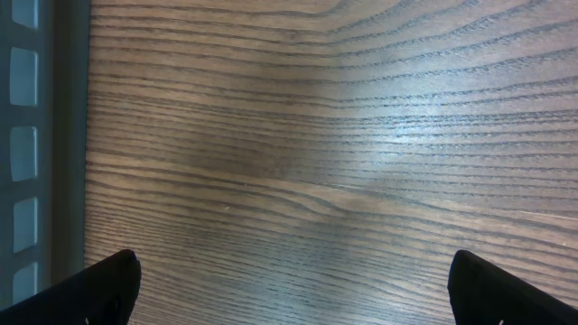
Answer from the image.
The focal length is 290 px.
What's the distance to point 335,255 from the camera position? roughly 18.0 cm
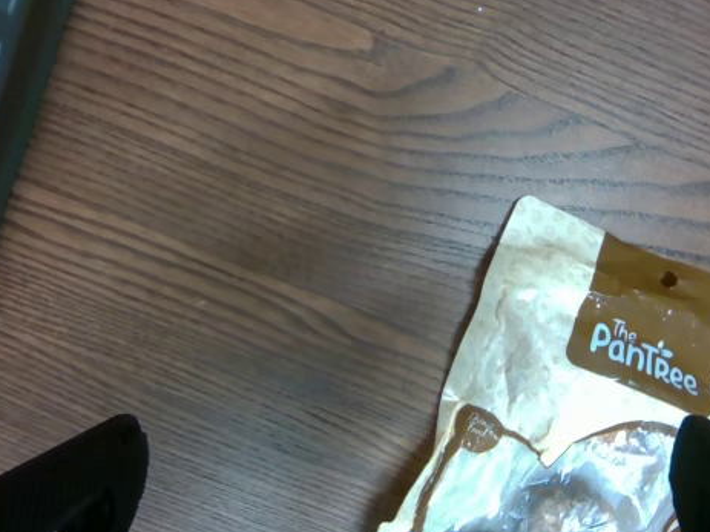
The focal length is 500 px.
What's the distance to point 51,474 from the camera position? roughly 7.4 cm
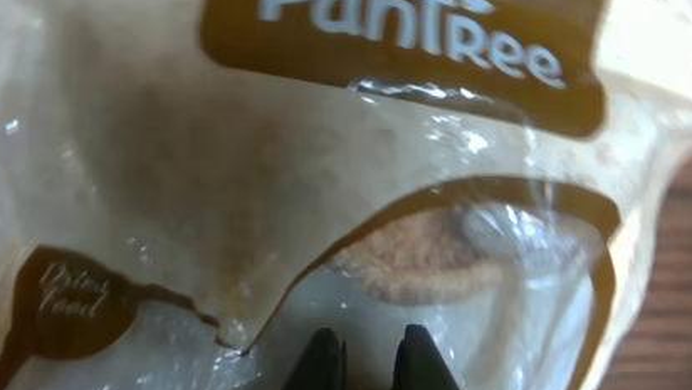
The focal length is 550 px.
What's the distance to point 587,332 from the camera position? roughly 12.5 cm
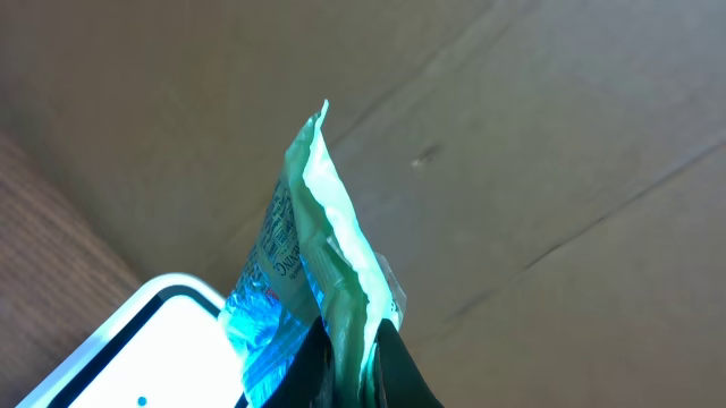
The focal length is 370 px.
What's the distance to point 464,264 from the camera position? roughly 24.3 cm
